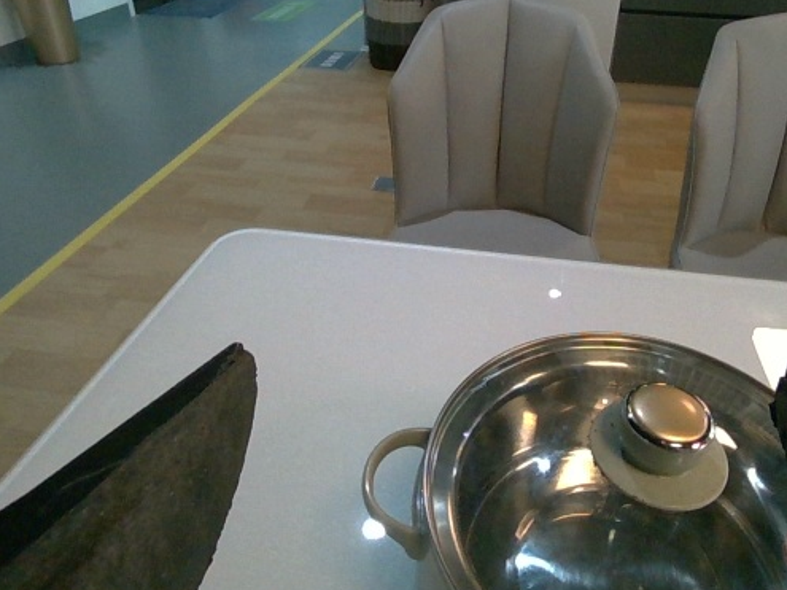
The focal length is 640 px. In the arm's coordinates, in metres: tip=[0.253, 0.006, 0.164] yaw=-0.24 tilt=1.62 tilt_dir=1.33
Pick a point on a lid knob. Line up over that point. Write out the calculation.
Lid knob: pixel (666, 425)
Spot straight below the gripper: below the picture
Error right in the picture ~ 0.102 m
Error up in the picture ~ 0.157 m
Picture right, in the arm's axes = (cos(yaw), sin(yaw)) = (cos(-0.24), sin(-0.24)) = (0.971, -0.238)
Picture up, in the arm's axes = (-sin(yaw), cos(yaw)) = (0.238, 0.971)
Move = error right * picture right + error up * picture up = 0.102 * (0.971, -0.238) + 0.157 * (0.238, 0.971) = (0.136, 0.128) m
Target = tip + move = (0.253, 0.006) + (0.136, 0.128) = (0.389, 0.134) m
Length of the move = sqrt(0.136**2 + 0.128**2) = 0.187 m
Lined up before moving (within 0.02 m)? 0.187 >= 0.02, so no
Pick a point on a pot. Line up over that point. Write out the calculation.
Pot: pixel (490, 492)
Spot straight below the gripper: below the picture
Error right in the picture ~ 0.022 m
Error up in the picture ~ 0.207 m
Picture right, in the arm's axes = (cos(yaw), sin(yaw)) = (cos(-0.24), sin(-0.24)) = (0.971, -0.238)
Picture up, in the arm's axes = (-sin(yaw), cos(yaw)) = (0.238, 0.971)
Move = error right * picture right + error up * picture up = 0.022 * (0.971, -0.238) + 0.207 * (0.238, 0.971) = (0.071, 0.196) m
Target = tip + move = (0.253, 0.006) + (0.071, 0.196) = (0.324, 0.202) m
Length of the move = sqrt(0.071**2 + 0.196**2) = 0.208 m
Lined up before moving (within 0.02 m)? 0.208 >= 0.02, so no
